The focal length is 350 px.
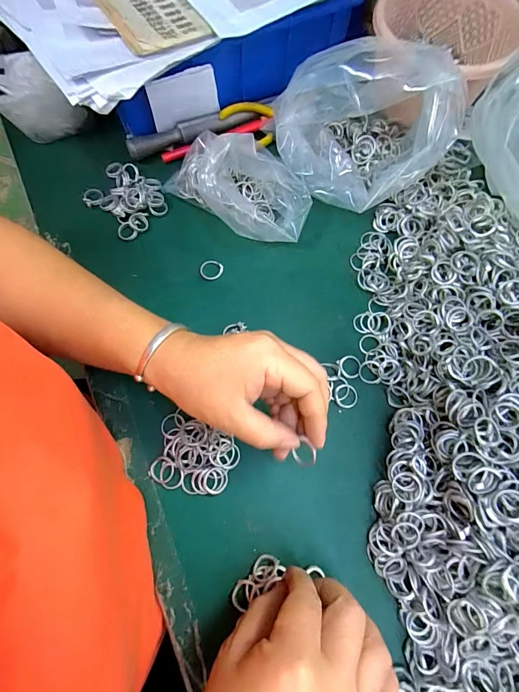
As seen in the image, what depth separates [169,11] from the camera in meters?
0.328

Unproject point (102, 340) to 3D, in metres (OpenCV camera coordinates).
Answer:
(-0.106, -0.004, 0.235)

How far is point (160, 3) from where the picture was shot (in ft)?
1.095

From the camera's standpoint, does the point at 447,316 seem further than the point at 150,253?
No

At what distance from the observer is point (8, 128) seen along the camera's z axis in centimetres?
37.9

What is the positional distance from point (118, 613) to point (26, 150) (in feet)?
1.509

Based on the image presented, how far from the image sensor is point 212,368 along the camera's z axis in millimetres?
212

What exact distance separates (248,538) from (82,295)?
0.224 m

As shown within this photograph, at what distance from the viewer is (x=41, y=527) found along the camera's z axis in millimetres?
173

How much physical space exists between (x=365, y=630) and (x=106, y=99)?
1.435 ft

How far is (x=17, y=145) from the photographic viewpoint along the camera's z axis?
38.7cm

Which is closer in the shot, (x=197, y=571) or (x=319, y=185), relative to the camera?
(x=197, y=571)

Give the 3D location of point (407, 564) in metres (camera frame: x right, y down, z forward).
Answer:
(0.111, 0.165, 0.263)

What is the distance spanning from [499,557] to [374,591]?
3.68 inches

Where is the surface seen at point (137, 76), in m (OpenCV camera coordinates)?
(-0.105, -0.233, 0.301)

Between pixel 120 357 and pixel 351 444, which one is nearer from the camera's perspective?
pixel 120 357

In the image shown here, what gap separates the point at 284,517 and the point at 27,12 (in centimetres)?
52.8

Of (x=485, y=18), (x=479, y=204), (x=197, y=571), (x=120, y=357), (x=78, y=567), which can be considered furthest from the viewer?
(x=485, y=18)

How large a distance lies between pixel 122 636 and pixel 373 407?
9.45 inches

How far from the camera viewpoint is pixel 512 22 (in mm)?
364

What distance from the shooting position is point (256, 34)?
1.093 feet

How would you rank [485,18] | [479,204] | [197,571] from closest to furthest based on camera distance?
[197,571], [479,204], [485,18]

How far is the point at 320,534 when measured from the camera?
0.921 feet
